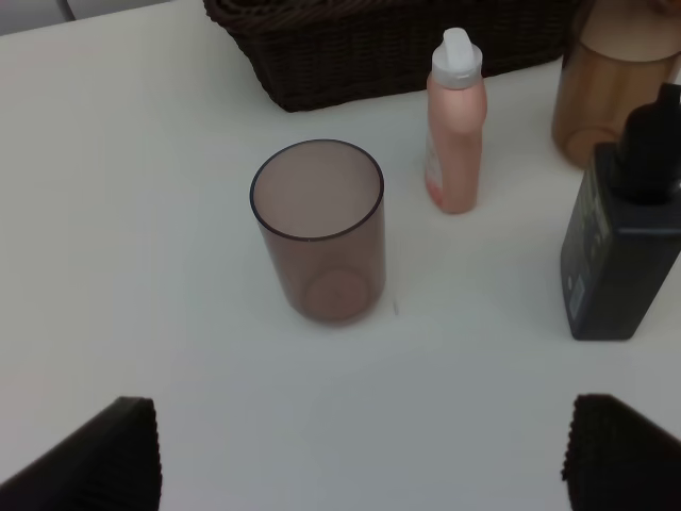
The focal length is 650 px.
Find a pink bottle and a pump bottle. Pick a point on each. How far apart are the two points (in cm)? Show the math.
Pink bottle: at (457, 128), depth ≈ 38.4 cm
Pump bottle: at (628, 245), depth ≈ 30.6 cm
Difference across the image ≈ 9.6 cm
Depth difference = 38.4 - 30.6 = 7.8 cm
Straight-line distance = √(difference across the image² + depth difference²) = √(9.6² + 7.8²) = 12.4 cm
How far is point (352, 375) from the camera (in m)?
0.390
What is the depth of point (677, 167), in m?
0.283
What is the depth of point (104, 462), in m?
0.091
